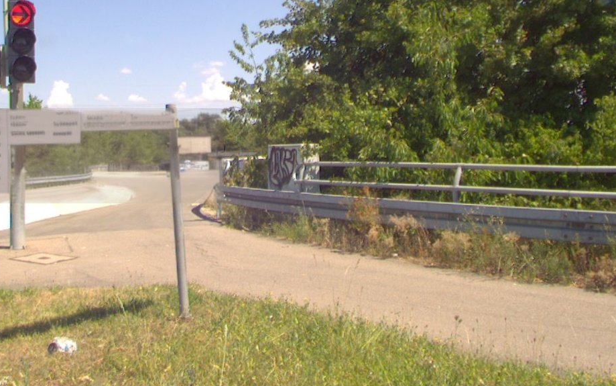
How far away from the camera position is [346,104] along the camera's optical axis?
11043mm

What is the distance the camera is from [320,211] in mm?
9366

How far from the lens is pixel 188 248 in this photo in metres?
8.93

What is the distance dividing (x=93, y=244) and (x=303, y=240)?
10.1 feet

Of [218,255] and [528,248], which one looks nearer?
[528,248]

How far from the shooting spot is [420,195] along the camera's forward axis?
29.5 feet

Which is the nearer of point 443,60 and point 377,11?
point 443,60

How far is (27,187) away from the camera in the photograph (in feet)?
13.7

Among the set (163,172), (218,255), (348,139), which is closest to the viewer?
(163,172)

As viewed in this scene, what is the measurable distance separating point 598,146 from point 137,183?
21.4 ft

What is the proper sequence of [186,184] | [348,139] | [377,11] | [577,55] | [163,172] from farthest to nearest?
[377,11] > [348,139] > [577,55] > [186,184] > [163,172]

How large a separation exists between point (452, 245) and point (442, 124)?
9.99 feet

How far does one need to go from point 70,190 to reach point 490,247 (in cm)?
459

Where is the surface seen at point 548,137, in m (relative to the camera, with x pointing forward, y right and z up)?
(8.81, 2.94, 0.68)

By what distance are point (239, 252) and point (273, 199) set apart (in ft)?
6.59

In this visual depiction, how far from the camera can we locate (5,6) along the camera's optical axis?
350 inches

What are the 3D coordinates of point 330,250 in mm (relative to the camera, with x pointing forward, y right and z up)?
(8622, 259, -697)

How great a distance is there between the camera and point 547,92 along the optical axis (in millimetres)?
10132

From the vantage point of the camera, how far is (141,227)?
11292 millimetres

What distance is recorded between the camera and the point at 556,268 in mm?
6852

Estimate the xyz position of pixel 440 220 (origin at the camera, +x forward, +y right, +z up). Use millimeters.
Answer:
(7859, 1449, -289)

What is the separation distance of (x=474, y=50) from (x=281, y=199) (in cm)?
346

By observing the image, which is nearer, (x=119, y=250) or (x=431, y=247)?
(x=431, y=247)
